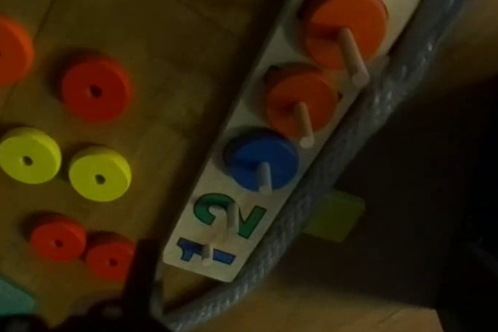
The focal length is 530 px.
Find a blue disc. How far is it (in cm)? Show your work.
Pixel: (260, 147)
Edges: (225, 162), (298, 156)
Apparent span = √((298 - 225)² + (162 - 156)²) = 73 px
Actual span ≈ 3.9 cm
Depth = focal length × actual span / apparent span = 530 × 3.9 / 73 = 28.3 cm
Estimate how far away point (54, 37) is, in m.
0.273
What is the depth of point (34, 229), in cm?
35.6
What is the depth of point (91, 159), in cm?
31.2
